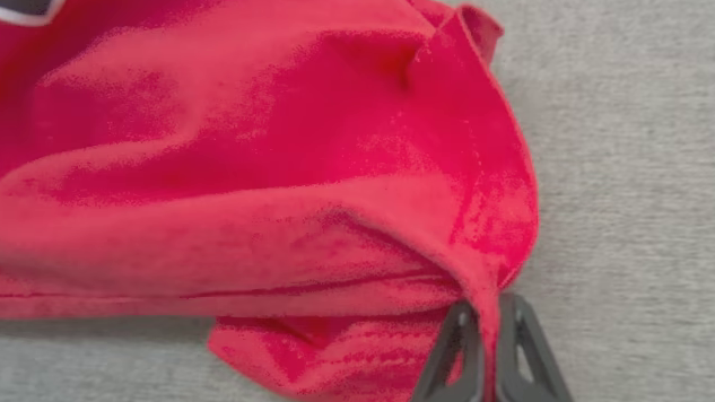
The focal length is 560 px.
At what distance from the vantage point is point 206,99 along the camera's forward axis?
13.7 centimetres

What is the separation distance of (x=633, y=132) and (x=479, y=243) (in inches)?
2.21

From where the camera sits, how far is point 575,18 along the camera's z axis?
174 mm

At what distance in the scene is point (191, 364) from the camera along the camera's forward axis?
0.457ft

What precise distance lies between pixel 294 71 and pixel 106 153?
0.047m

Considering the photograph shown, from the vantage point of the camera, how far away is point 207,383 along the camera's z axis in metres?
0.135

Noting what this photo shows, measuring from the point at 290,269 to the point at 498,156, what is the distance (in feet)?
0.177

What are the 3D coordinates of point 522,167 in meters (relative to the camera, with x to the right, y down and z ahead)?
(0.038, -0.008, 0.126)

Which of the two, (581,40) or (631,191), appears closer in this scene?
(631,191)

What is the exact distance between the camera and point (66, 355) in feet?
0.500

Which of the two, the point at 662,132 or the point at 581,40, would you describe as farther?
the point at 581,40

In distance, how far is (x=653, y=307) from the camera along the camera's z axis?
0.111 metres

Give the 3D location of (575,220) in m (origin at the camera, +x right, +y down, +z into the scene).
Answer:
(0.052, 0.004, 0.129)

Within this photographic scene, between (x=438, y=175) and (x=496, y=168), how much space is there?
14 millimetres

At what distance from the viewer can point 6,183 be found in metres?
0.150

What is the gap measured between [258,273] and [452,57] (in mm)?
67

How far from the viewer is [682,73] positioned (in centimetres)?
14.8

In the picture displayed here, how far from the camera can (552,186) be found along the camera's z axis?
136 mm

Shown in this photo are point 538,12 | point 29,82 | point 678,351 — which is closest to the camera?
point 678,351

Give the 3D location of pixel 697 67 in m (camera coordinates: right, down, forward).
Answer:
(0.096, -0.039, 0.149)

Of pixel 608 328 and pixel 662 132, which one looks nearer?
pixel 608 328

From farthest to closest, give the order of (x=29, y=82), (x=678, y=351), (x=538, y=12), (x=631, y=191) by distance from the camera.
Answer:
(x=538, y=12) > (x=29, y=82) > (x=631, y=191) > (x=678, y=351)

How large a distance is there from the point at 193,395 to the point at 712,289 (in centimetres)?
12.1
